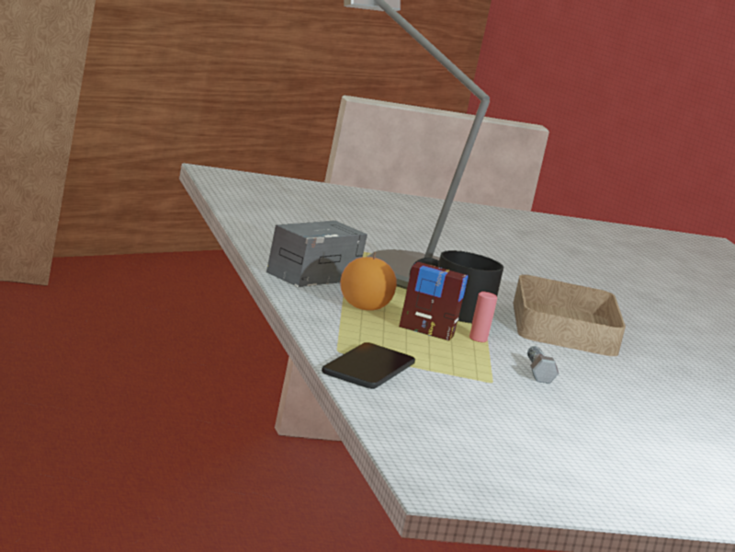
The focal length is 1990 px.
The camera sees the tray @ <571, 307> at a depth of 2.9 m.
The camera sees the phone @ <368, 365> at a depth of 2.5 m.
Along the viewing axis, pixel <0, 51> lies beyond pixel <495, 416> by 2.4 m.
